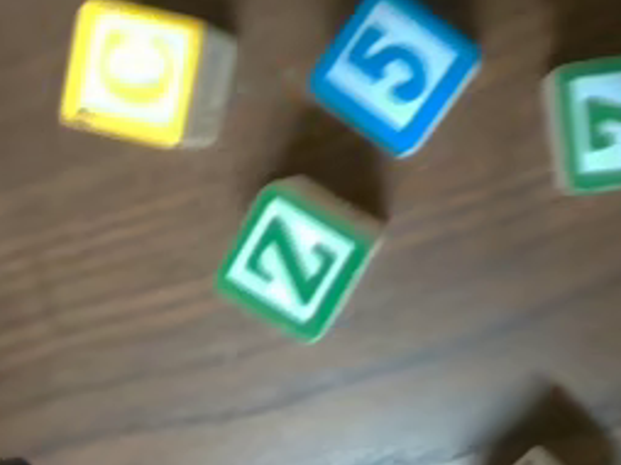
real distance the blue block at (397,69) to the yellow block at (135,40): 6 centimetres
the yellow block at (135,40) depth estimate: 19 centimetres
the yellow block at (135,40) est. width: 3 centimetres
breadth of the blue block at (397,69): 3 centimetres
